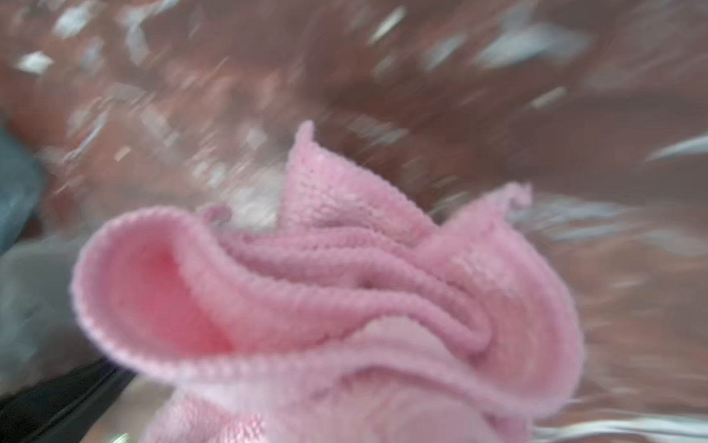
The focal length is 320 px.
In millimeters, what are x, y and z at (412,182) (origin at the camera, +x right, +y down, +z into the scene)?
(20, -13, 116)

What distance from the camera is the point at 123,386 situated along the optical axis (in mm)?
135

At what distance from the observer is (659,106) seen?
0.10 m

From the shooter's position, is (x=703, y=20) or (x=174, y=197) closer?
(x=703, y=20)

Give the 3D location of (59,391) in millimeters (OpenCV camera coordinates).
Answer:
(-131, 70, 140)

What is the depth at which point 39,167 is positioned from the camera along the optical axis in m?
0.14

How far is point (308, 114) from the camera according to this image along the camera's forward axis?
0.364ft

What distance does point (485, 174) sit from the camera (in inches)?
4.36

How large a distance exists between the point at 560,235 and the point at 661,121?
40 millimetres

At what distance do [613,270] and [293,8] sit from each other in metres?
0.14

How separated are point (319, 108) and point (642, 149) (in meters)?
0.10

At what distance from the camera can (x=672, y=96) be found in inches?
3.69

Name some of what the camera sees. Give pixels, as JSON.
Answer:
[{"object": "fluffy pink cloth", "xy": [328, 301]}]

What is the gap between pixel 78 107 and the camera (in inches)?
4.91

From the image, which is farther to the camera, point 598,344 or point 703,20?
point 598,344

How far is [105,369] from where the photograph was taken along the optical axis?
14.1cm

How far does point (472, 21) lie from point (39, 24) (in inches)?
6.27

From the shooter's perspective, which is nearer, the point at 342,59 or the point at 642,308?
the point at 342,59
